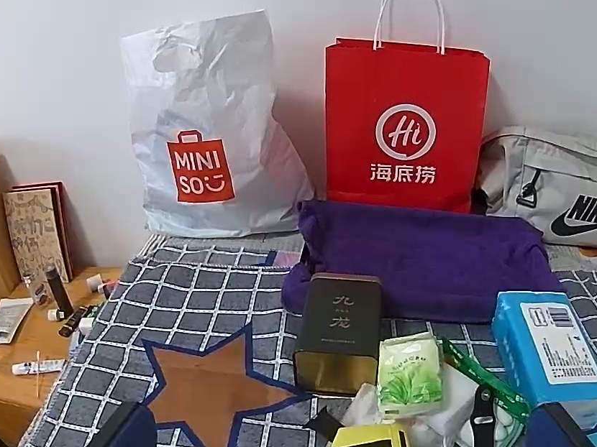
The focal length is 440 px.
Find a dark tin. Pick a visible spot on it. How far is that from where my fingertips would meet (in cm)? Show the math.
Where the fingertips would meet: at (342, 394), depth: about 13.1 cm
Dark tin: at (339, 329), depth: about 41.5 cm
Forward = object depth - fingertip depth = 41.5 - 13.1 = 28.4 cm
Right of the fingertips: about -0.3 cm
Down from the fingertips: about 1.2 cm
Total distance = sqrt(forward^2 + right^2 + down^2) = sqrt(28.4^2 + (-0.3)^2 + 1.2^2) = 28.4 cm
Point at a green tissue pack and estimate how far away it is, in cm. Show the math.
Location: (408, 373)
Edge pixels: (377, 379), (443, 373)
Span in pixels = sqrt((443 - 377)^2 + (379 - 373)^2) = 66 px
True span: about 5.6 cm
Depth = focal length * true span / span in pixels = 440 * 5.6 / 66 = 37.3 cm
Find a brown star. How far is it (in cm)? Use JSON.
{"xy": [217, 390], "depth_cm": 42.2}
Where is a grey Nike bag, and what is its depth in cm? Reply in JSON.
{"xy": [576, 190], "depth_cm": 61.3}
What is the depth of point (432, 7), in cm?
58.7
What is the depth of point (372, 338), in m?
0.407
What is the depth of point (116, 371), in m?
0.425
